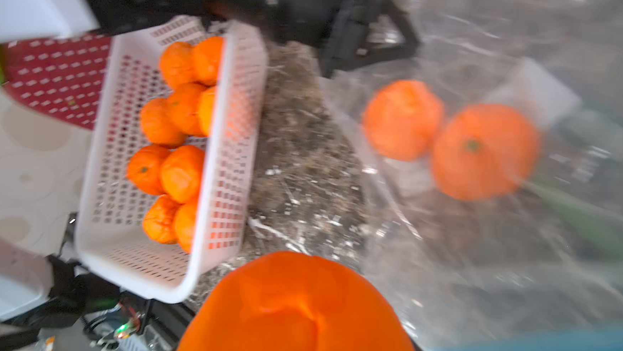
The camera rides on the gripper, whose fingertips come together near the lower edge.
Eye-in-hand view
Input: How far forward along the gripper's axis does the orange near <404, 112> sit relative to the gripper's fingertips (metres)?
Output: 0.15
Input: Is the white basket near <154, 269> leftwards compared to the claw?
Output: yes
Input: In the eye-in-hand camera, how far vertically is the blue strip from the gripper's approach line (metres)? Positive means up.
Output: -0.09
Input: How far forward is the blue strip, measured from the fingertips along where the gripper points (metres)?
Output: 0.05
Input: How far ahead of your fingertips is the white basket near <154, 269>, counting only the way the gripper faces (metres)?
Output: 0.16
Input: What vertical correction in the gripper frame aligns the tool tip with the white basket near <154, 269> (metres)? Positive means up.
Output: -0.11
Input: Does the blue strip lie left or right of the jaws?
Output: right
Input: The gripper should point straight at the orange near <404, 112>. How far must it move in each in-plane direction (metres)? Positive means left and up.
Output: -0.09, +0.06
